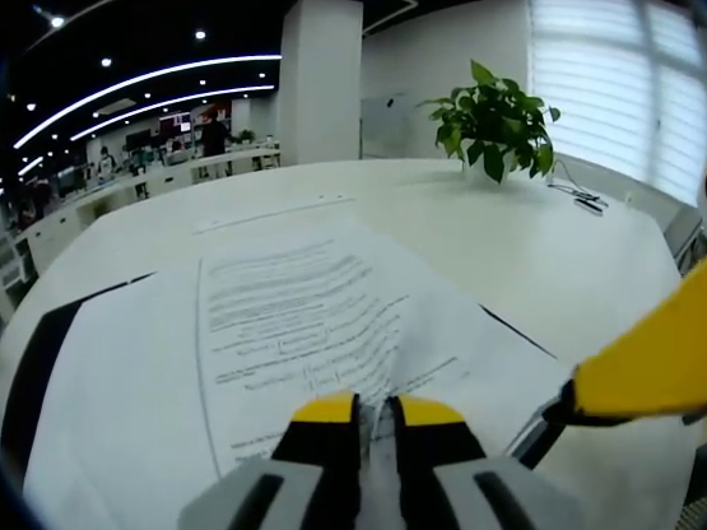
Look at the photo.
A string stretched from point [362, 348] to point [263, 470] would measure 9.7 cm.
In this photo, of point [598, 227] and point [292, 70], the more distant one is point [292, 70].
With point [263, 470] set to zero depth, point [403, 111] sits at 269.2 cm.
The camera's distance to point [362, 359] comes out to 13.9 cm.
In camera coordinates, point [362, 348] has a depth of 14.7 cm.
In camera coordinates, point [246, 140] has a depth of 463.1 cm.
From point [292, 70] to point [403, 111] it is 135.7 cm.
